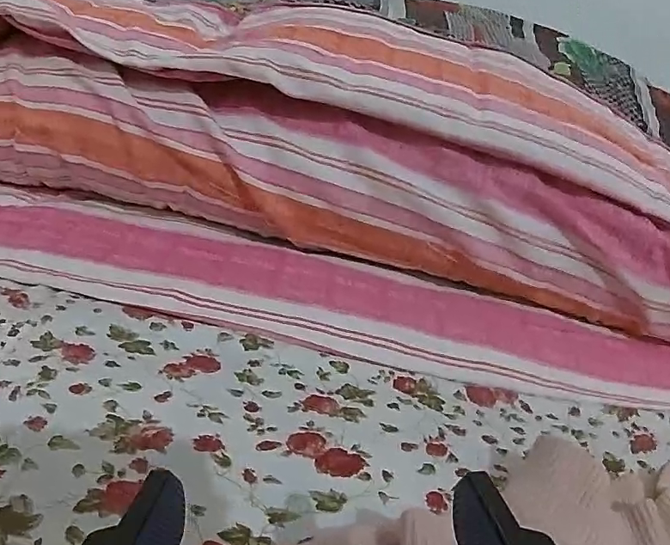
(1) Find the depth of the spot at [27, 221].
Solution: about 0.37 m
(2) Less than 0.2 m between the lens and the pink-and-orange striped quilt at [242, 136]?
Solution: no
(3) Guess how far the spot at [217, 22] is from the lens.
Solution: about 0.44 m
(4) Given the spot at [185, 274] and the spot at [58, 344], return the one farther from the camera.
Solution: the spot at [185, 274]
